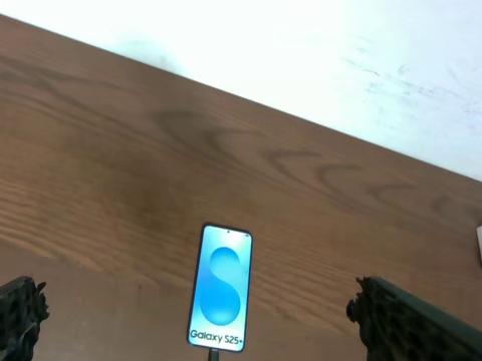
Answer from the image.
- fingertips to the phone: 14.3 inches
